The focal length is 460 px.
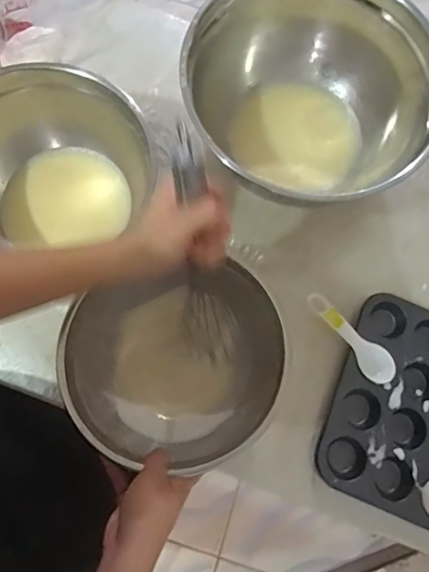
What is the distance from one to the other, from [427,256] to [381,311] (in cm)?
11.1

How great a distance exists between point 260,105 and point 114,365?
0.442 metres

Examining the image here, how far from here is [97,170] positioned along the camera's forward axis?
24.99 inches

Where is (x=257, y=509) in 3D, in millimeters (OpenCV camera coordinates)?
(112, 572, 1222)

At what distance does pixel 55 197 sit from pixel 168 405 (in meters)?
0.325

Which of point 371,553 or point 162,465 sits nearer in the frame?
point 162,465

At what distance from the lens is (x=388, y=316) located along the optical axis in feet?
2.006

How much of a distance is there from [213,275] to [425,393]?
30.8cm

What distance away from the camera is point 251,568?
1207mm

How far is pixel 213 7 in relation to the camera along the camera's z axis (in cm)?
53.5

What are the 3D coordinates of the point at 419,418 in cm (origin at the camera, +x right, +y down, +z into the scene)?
(25.6, 16.4, 57.5)

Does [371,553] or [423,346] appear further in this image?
[371,553]

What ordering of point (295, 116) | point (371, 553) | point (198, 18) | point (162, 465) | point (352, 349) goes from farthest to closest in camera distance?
point (371, 553)
point (295, 116)
point (352, 349)
point (198, 18)
point (162, 465)

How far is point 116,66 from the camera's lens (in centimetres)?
68.2

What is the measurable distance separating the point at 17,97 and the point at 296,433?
531mm

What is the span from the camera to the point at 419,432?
57.5 centimetres

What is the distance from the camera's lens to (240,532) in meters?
1.219

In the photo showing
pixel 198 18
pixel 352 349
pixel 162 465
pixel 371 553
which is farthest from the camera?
pixel 371 553

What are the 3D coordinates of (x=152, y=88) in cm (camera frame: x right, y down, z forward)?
(-9.4, -29.9, 67.6)

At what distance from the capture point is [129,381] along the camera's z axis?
574 millimetres

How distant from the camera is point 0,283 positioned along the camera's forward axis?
14.09 inches
